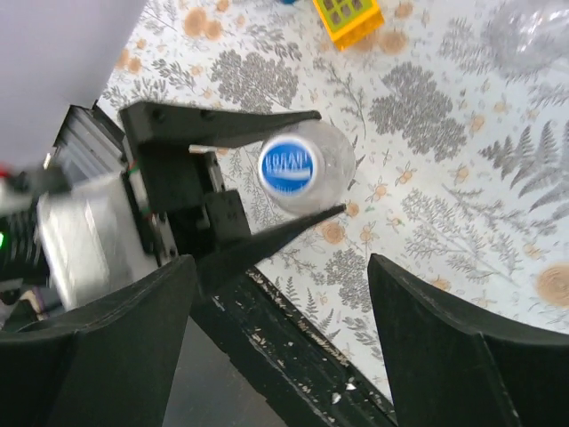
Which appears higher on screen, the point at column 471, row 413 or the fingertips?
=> The fingertips.
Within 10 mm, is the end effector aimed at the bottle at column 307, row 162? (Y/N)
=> N.
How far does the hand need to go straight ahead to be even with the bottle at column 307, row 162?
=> 40 mm.
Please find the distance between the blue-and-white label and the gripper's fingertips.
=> 44 mm.
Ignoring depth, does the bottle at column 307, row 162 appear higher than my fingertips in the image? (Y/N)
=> Y.
